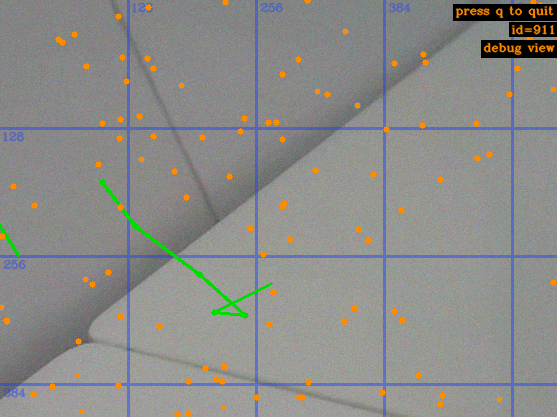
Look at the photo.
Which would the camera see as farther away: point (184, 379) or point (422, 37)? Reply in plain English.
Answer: Point (422, 37) lies farther out.
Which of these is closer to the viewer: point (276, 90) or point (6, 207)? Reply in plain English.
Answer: point (6, 207)
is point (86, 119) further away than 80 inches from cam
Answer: No.
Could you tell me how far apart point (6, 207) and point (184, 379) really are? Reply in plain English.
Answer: My estimate is 9.3 inches.
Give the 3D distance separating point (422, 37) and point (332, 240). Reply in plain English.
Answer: Just about 14.8 inches.
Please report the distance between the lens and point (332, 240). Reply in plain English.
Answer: It's roughly 32.0 inches from the lens.
